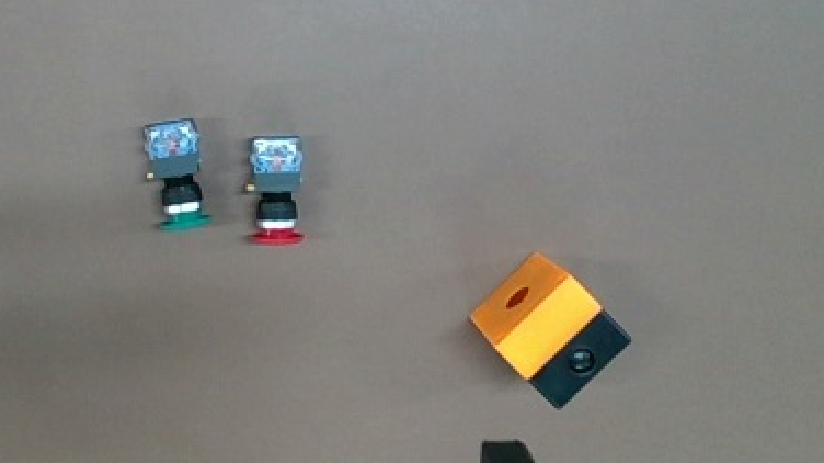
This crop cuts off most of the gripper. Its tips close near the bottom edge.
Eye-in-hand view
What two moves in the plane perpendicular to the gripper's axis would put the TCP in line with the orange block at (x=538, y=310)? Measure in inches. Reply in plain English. To line the gripper up with the orange block at (x=538, y=310) in its own frame, it should move 7.2in to the right and 3.7in down.
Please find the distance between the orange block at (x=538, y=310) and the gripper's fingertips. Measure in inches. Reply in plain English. The straight-line distance between the gripper tips and the orange block at (x=538, y=310) is 17.6in.
